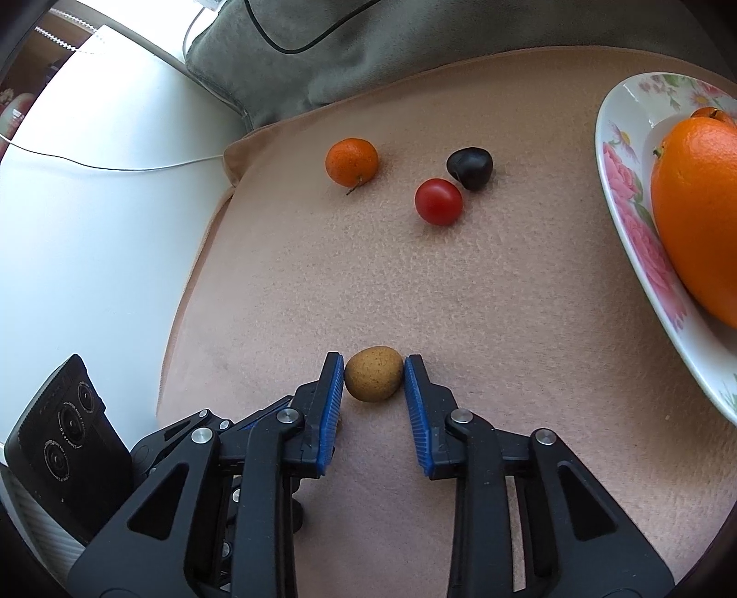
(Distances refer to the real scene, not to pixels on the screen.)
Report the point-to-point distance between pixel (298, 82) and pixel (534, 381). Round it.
Around 35 cm.

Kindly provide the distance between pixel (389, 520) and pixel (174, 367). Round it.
Around 33 cm.

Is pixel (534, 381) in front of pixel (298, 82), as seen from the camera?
Yes.

